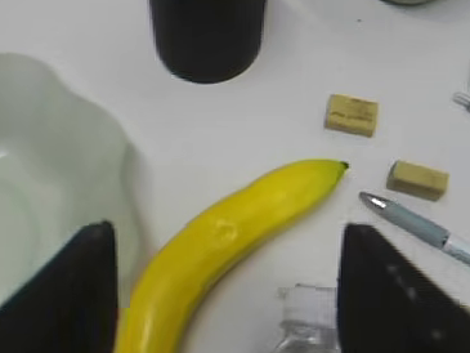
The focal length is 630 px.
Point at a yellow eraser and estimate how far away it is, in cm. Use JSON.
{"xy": [420, 181], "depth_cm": 38.4}
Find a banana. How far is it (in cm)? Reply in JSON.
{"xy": [236, 224], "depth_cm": 35.8}
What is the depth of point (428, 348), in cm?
7.7
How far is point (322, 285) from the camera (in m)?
0.374
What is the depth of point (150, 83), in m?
0.441
